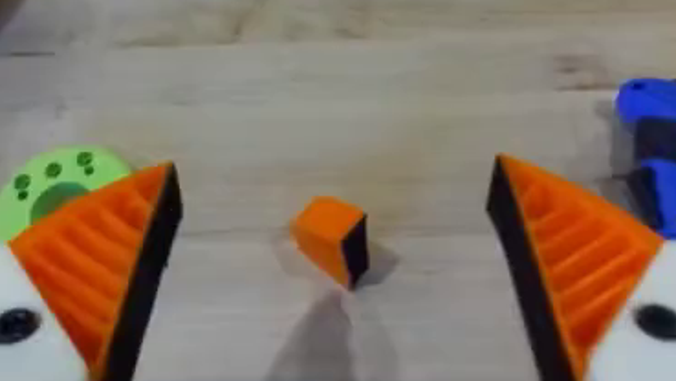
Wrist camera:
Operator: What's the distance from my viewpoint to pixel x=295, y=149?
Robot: roughly 40.9 centimetres
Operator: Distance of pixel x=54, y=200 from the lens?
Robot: roughly 39.5 centimetres
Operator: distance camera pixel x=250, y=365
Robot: roughly 36.5 centimetres
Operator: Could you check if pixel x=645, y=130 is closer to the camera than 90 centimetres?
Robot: yes
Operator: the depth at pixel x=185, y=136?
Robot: roughly 41.7 centimetres
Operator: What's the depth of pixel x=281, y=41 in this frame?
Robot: roughly 43.9 centimetres
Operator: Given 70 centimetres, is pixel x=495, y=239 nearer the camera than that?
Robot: yes
